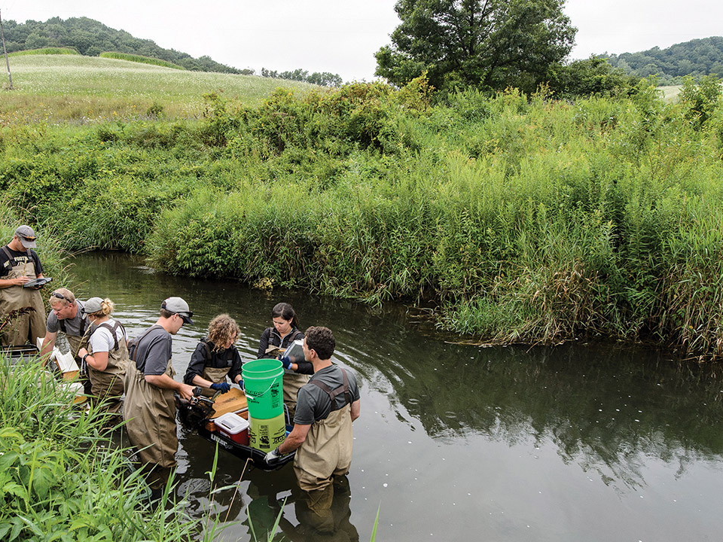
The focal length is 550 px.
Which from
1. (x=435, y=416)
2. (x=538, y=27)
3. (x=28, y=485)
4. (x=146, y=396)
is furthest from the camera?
(x=538, y=27)

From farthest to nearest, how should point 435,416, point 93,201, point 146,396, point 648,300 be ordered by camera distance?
1. point 93,201
2. point 648,300
3. point 435,416
4. point 146,396

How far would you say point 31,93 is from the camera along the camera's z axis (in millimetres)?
33178

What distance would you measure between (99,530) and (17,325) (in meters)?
5.47

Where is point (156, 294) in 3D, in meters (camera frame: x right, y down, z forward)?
(-4.76, 0.55, 12.26)

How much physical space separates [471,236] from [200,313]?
5.62m

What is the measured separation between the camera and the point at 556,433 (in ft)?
23.2

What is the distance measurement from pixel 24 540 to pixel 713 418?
25.9ft

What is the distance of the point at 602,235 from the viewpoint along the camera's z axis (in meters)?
10.0

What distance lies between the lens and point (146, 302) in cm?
1158

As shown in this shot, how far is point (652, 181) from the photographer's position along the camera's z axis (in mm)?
10671

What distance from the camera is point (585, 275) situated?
10.1 m

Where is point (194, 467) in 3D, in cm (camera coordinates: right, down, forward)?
(-175, 206, 559)

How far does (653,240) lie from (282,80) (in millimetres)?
51597

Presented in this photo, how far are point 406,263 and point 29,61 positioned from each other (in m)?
65.2

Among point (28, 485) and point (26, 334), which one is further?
point (26, 334)

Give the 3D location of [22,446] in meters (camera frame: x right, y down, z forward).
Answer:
(-2.26, 1.17, 3.42)

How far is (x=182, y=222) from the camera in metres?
14.3

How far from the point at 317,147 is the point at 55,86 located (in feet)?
99.4

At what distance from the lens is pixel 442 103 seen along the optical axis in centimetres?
2151

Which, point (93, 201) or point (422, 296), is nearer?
point (422, 296)

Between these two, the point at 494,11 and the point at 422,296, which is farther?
the point at 494,11

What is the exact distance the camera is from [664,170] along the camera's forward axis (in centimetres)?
1116
